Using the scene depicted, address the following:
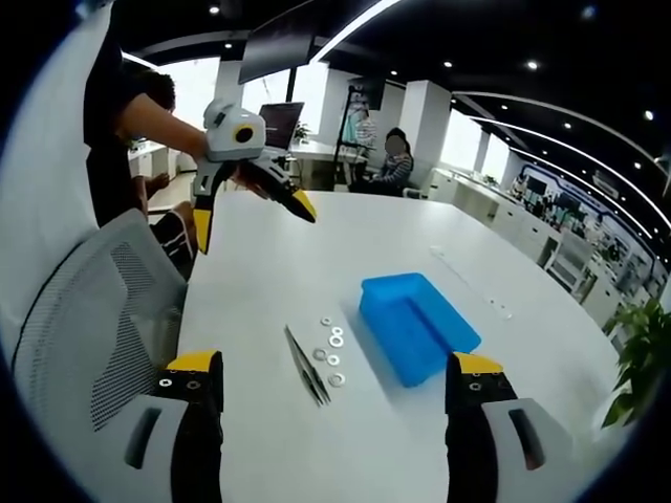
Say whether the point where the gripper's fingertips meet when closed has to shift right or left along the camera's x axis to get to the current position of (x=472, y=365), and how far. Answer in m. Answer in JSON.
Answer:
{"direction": "right", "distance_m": 0.061}

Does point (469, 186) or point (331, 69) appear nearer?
point (469, 186)

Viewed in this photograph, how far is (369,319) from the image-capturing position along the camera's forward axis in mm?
314

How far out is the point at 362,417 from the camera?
7.71 inches

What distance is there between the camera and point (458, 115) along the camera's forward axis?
13.089ft

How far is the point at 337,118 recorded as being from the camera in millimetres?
3912

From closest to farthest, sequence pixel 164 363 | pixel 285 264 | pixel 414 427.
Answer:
pixel 414 427
pixel 164 363
pixel 285 264

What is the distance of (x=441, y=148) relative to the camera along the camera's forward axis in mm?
3886

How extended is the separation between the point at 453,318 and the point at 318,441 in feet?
0.83

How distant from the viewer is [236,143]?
0.749 feet

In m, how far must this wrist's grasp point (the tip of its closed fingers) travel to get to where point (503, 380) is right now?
0.09

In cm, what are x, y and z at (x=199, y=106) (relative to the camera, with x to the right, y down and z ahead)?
(-263.9, -289.7, 293.1)

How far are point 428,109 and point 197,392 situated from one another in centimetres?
471.7

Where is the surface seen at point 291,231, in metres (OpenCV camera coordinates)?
(-0.109, -0.062, 0.536)

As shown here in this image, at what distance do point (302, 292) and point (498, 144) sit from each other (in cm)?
695.7

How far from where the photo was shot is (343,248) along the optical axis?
19.70 inches

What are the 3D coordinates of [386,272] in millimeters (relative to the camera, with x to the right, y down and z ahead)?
(102, 34, 446)

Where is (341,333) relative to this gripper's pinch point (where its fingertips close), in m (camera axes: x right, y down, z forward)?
(0.003, 0.048, 0.174)

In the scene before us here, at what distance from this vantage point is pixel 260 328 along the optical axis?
28.0cm

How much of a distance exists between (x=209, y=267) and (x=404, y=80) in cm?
515.1

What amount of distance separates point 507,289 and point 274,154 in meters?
0.96

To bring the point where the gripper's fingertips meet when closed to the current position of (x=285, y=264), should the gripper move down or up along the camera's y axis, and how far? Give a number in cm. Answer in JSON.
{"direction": "up", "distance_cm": 4.6}

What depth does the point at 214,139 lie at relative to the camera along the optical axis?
21.3 centimetres

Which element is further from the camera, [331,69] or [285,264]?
[331,69]

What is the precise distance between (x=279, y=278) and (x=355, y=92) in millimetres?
2031

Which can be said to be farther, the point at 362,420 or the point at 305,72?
the point at 305,72

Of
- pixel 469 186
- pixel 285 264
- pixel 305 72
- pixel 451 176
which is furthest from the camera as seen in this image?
pixel 305 72
